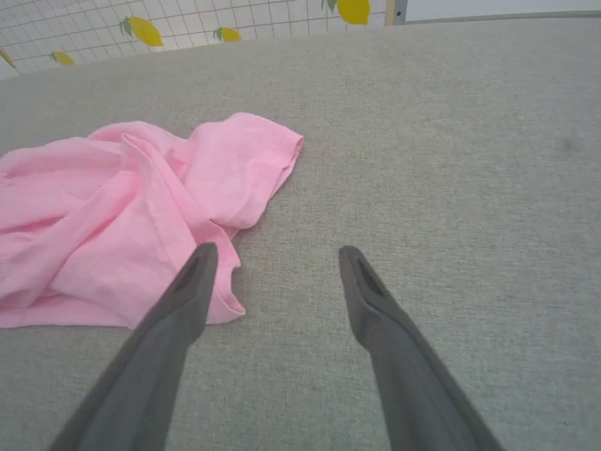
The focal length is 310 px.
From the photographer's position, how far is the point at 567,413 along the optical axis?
0.504 feet

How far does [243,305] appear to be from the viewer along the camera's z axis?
0.618 feet

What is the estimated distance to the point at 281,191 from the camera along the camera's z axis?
0.743 feet

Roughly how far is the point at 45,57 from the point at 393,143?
1.150 meters

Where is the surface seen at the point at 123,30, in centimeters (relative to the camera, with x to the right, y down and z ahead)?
(-47.9, -53.3, 77.7)

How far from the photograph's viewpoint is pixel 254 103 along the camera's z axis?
285 mm

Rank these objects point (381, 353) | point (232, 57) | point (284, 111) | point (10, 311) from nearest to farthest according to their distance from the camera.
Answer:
point (381, 353) → point (10, 311) → point (284, 111) → point (232, 57)

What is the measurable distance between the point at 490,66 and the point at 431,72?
5.1 cm

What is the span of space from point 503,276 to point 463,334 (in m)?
0.042

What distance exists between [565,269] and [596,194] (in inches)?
2.46

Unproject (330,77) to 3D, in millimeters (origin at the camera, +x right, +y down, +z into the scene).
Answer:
(28, -141, 297)

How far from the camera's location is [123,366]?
59 mm

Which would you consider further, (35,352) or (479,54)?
(479,54)

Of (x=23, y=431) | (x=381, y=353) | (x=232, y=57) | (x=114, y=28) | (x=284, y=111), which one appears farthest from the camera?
(x=114, y=28)

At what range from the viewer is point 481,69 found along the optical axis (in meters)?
0.286

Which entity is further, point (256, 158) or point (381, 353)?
point (256, 158)

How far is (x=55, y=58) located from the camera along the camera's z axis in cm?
85.1

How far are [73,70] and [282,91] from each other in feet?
1.044

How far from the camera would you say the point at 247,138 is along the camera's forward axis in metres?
0.227

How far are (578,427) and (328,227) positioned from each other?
6.16 inches

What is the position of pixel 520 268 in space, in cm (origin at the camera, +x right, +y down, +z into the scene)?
(12.4, 2.4, 18.7)

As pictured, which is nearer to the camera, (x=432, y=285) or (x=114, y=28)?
(x=432, y=285)

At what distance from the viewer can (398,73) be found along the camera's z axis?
29.1 cm
